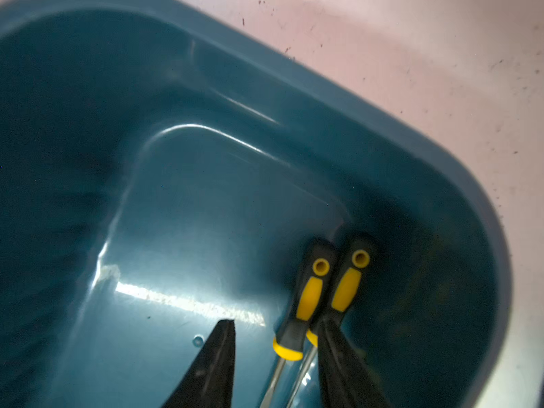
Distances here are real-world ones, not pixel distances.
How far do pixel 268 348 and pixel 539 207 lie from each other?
16.4cm

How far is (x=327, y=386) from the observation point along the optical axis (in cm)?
7.9

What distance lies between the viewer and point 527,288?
0.358 feet

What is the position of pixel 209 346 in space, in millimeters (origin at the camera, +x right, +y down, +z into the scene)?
(-20, 44, 77)

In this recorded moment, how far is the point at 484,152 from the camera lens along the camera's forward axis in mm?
117

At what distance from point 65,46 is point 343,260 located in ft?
0.442

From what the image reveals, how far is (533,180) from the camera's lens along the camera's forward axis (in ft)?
0.364

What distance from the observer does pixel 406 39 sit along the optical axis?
5.13 inches

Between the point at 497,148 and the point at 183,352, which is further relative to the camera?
the point at 183,352

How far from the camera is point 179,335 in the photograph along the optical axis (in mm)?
141

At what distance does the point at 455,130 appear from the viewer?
0.398ft

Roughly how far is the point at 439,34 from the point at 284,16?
9.4 cm

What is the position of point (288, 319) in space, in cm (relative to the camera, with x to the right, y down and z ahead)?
(1.0, 6.2, 13.1)

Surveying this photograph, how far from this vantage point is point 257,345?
0.142m

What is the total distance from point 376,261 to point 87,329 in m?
0.173
